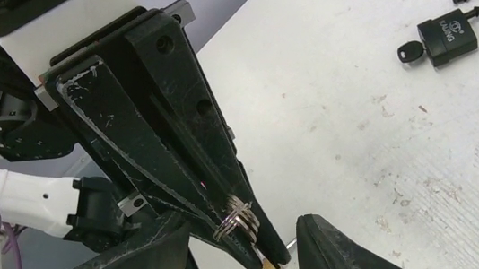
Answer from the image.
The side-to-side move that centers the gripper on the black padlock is 22.5 centimetres right.
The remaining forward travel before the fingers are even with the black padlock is 30.6 centimetres.
